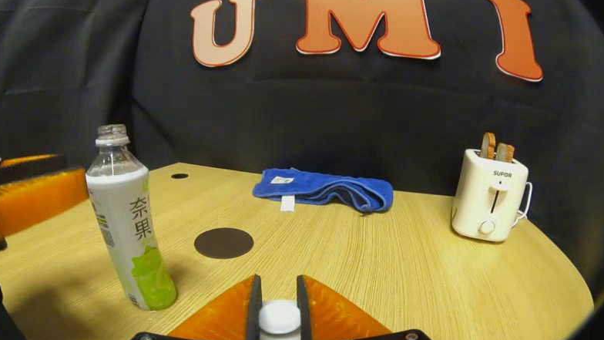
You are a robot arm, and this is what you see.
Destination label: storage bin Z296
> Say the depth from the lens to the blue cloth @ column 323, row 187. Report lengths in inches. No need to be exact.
20 in
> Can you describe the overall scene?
A light wooden table stands in front of a black backdrop decorated with large orange letters. On it are a bottle, a folded blue cloth and a small white appliance with bread in it. Orange and black gripper parts show at the edges of the view.
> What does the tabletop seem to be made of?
It seems to be made of wood or a wood-look laminate.
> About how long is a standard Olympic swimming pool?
A standard Olympic swimming pool is 50 metres long.
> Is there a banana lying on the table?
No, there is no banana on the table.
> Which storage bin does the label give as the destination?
Bin Z296
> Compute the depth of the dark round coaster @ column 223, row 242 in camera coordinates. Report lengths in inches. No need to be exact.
13 in
